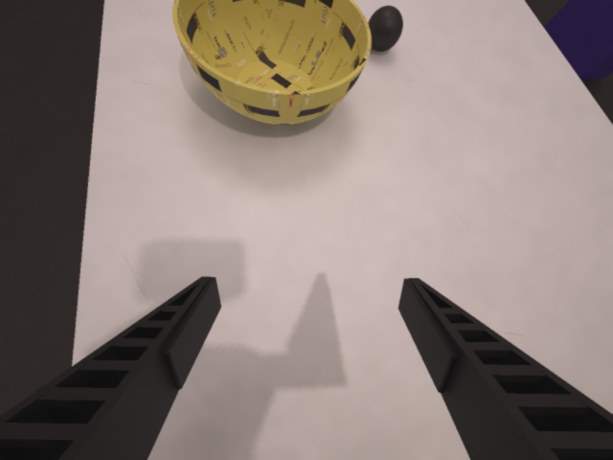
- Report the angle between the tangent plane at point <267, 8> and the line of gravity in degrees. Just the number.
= 26
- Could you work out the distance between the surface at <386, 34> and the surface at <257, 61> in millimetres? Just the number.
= 154
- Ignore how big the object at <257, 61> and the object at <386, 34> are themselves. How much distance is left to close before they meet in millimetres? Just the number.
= 62
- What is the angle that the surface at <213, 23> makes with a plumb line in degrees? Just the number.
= 26
